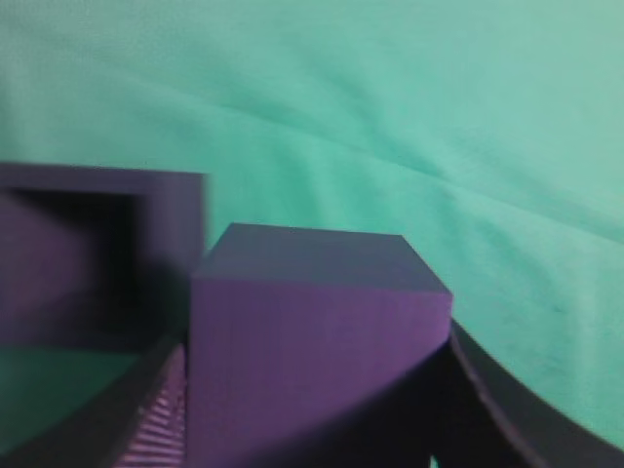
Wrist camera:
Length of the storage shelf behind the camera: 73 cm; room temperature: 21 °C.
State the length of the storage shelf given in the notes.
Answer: 73 cm
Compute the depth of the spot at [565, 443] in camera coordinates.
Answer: That's 6.9 cm.
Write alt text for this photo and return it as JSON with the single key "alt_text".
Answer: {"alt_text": "Close-up from a gripper camera of a purple block-like object between dark ridged fingers, with a hollow dark purple object to the left on green fabric."}
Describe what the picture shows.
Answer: A purple block-shaped object sits between the dark ridged fingers of a gripper, with another purple, hollow object beside it on a creased green cloth.
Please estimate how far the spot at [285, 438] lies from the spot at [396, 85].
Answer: Straight line: 21.9 cm.
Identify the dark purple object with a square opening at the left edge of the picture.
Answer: It looks like a hollow, box-like object, though its exact purpose isn't clear.
